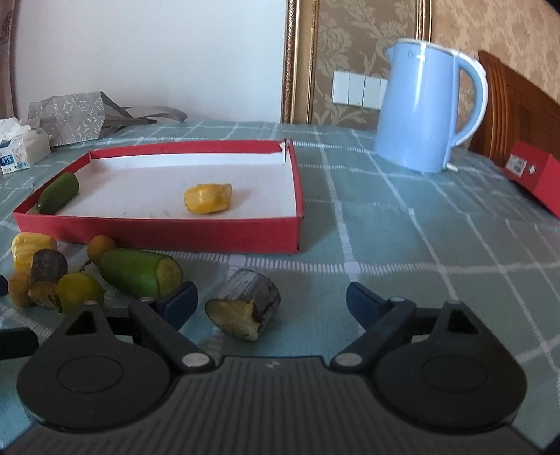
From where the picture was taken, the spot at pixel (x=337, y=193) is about 308 mm away.
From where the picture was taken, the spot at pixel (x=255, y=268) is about 197 mm away.
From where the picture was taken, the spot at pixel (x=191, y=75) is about 698 mm away.
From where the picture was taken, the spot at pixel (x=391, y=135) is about 417 mm away.
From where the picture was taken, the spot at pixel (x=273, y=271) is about 195 mm away.
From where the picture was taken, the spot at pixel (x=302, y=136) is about 518 mm away.
